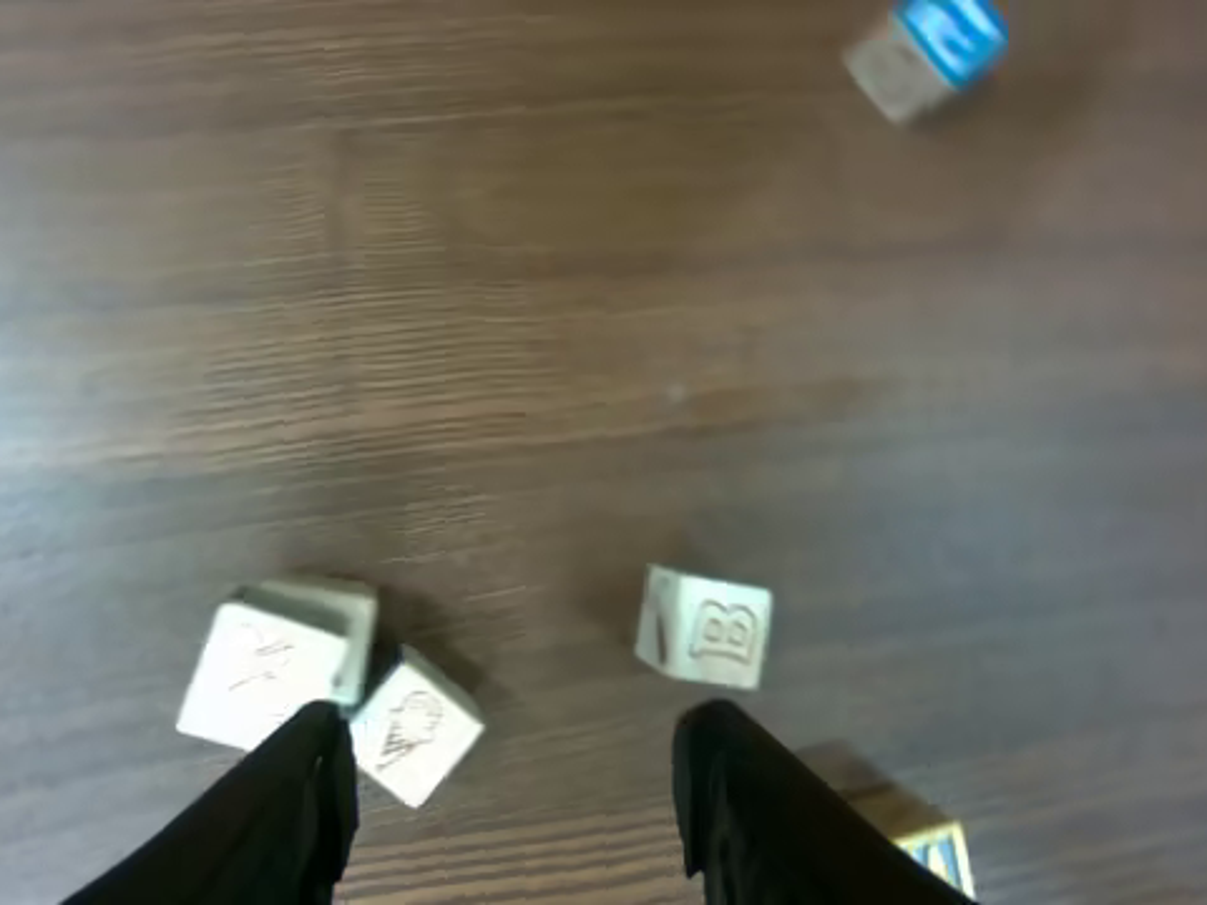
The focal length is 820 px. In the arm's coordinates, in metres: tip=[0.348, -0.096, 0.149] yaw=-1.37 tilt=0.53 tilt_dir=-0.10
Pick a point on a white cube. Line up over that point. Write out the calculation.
White cube: at (707, 617)
Spot straight below the gripper: (433, 585)
Error right in the image ≈ 0.078 m
Error up in the image ≈ -0.007 m
Image right, in the arm's axes = (cos(yaw), sin(yaw)) = (cos(-1.37), sin(-1.37)) = (0.199, -0.980)
Image up, in the arm's axes = (-sin(yaw), cos(yaw)) = (0.980, 0.199)
Move = error right * image right + error up * image up = 0.078 * (0.199, -0.980) + (-0.007) * (0.980, 0.199) = (0.009, -0.078) m
Target = tip + move = (0.348, -0.096) + (0.009, -0.078) = (0.357, -0.174) m
Length of the move = sqrt(0.009^2 + (-0.078)^2) = 0.079 m
Lined up before moving (within 0.02 m)? 0.079 >= 0.02, so no
